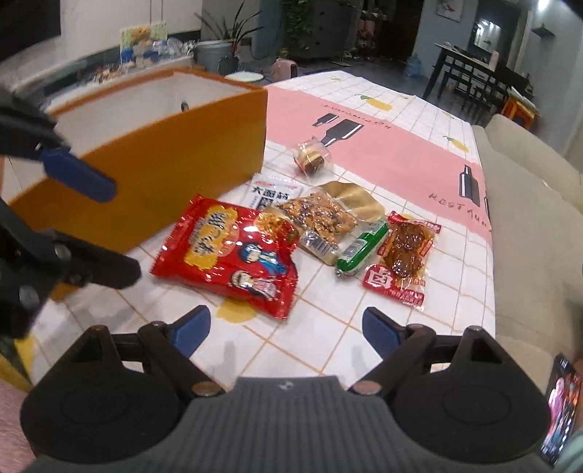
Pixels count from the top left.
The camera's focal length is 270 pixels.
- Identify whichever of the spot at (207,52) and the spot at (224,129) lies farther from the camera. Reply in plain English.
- Of the spot at (207,52) and the spot at (224,129), the camera is farther from the spot at (207,52).
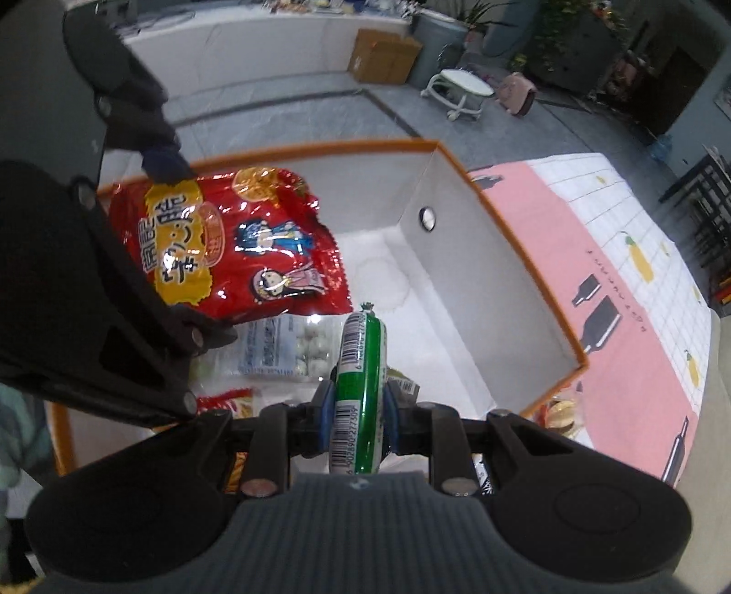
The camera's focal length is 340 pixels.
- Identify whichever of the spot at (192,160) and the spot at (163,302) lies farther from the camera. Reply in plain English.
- Of the spot at (192,160) and the spot at (163,302), the camera is farther from the spot at (192,160).
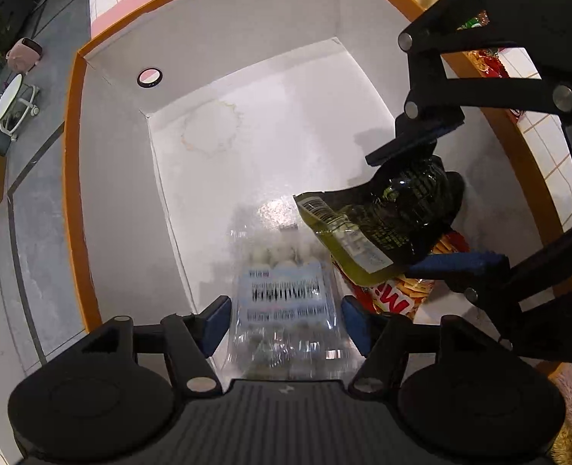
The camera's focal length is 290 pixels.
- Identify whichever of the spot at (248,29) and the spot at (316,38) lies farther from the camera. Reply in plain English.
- Of the spot at (248,29) and the spot at (316,38), the camera is farther from the spot at (316,38).
